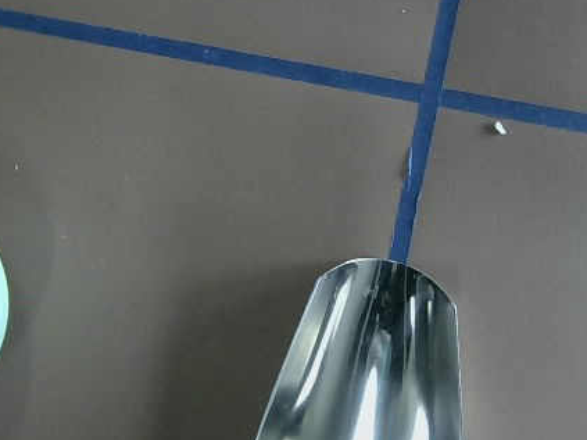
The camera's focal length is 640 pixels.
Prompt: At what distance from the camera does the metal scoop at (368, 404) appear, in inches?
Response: 12.4 in

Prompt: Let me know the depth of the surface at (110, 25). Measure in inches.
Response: 14.1 in

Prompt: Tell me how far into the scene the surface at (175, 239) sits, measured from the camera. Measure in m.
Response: 0.355 m

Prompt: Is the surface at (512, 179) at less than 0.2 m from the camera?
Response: Nope

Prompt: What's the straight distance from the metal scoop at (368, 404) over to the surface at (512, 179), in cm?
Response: 13.4 cm

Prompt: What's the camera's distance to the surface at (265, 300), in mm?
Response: 347 mm

